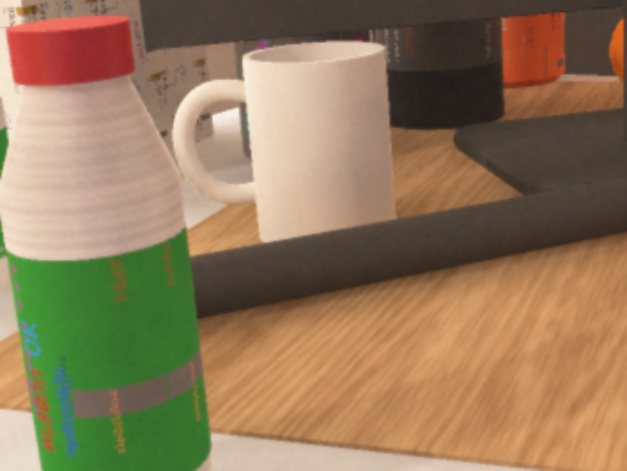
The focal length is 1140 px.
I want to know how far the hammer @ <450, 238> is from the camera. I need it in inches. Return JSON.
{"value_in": 18.6}

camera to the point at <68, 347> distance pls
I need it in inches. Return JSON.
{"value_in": 11.4}

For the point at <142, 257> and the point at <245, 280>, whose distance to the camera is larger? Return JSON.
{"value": "point at <245, 280>"}

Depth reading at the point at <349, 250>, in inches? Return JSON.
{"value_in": 18.1}

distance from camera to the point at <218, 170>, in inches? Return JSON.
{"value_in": 27.7}

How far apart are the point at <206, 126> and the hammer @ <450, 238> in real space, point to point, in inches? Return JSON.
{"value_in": 14.2}

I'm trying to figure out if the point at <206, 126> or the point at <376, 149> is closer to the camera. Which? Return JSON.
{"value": "point at <376, 149>"}

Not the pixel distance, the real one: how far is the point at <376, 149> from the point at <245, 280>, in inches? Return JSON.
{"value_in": 4.4}

